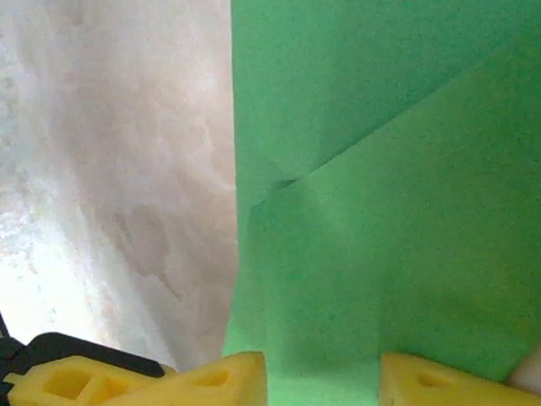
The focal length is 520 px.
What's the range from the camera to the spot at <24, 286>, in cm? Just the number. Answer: 35.4
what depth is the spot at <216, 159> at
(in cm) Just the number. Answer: 12.7
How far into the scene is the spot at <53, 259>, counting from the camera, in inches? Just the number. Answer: 10.9
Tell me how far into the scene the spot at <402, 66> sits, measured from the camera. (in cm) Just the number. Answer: 7.6
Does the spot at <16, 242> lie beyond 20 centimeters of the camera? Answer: Yes
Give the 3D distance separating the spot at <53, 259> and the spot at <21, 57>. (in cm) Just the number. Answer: 10.1
